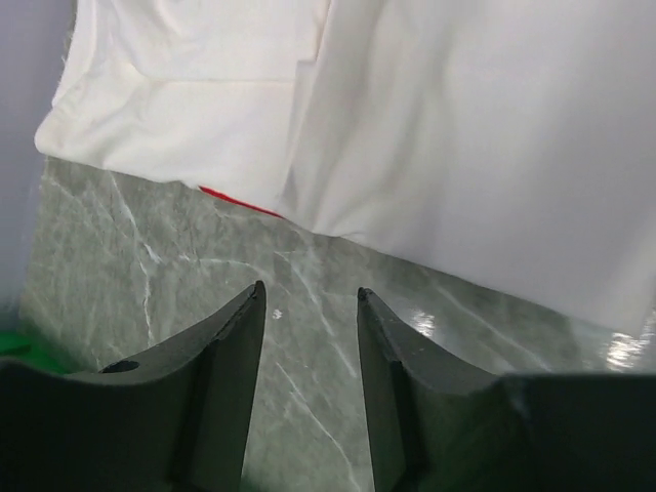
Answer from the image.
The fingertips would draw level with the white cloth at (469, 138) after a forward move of 10 centimeters.
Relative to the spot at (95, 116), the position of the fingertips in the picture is lower.
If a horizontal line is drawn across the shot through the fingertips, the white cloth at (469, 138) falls above it.
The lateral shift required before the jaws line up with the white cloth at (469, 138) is 8 centimeters right.
